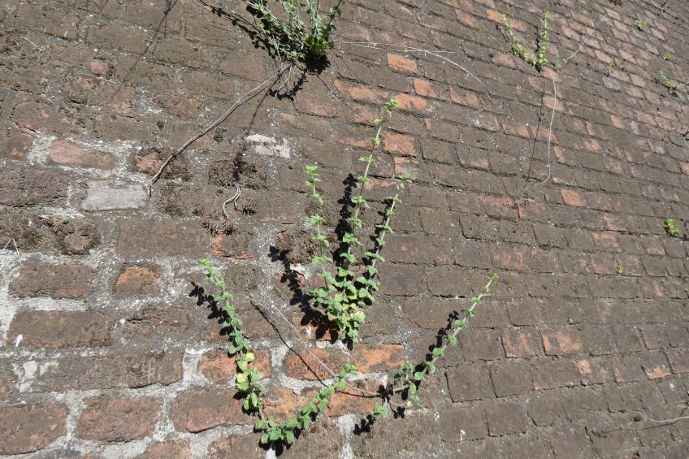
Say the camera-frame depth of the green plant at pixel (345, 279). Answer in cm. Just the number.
93.3

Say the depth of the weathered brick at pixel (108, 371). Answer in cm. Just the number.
71.7

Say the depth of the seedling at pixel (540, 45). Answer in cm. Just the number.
154.5

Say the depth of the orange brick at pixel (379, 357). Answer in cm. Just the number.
90.6

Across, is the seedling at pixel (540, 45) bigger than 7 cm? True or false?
true

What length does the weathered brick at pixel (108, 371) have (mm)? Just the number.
220

